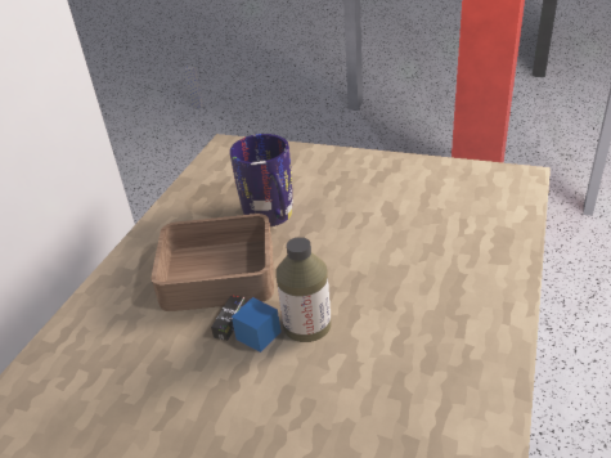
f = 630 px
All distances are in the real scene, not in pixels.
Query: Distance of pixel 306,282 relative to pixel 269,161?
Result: About 0.257 m.
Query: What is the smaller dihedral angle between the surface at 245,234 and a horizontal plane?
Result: About 89°.
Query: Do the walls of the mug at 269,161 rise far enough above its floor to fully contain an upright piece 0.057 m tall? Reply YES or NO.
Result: YES.
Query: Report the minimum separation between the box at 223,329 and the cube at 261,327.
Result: About 0.010 m.
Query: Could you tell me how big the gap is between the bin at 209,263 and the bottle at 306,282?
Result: About 0.044 m.
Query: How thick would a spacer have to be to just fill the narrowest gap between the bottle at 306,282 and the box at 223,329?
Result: About 0.060 m.
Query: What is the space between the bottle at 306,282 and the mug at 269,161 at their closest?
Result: About 0.158 m.
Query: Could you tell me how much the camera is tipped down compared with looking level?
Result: About 37°.
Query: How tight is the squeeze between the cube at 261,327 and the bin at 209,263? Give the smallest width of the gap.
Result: About 0.034 m.
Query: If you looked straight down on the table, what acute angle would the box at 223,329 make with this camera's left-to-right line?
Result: About 71°.
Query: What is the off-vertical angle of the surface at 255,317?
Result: About 90°.
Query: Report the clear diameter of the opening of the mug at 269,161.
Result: About 0.084 m.
